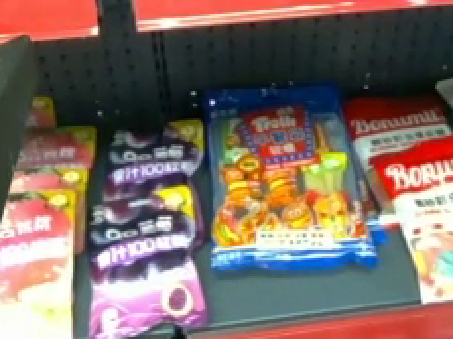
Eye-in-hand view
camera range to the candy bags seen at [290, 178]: 0.681 m.
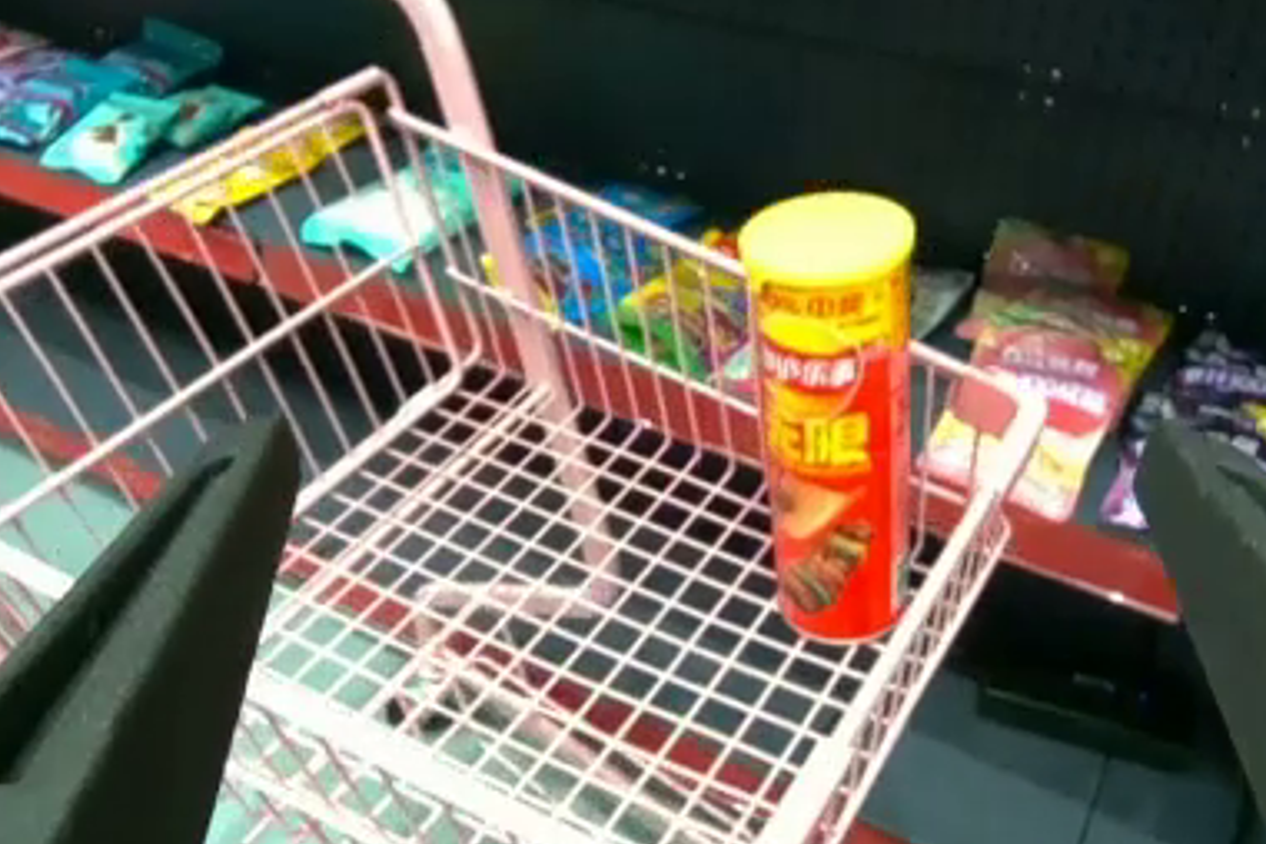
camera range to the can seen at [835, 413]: 0.452 m.
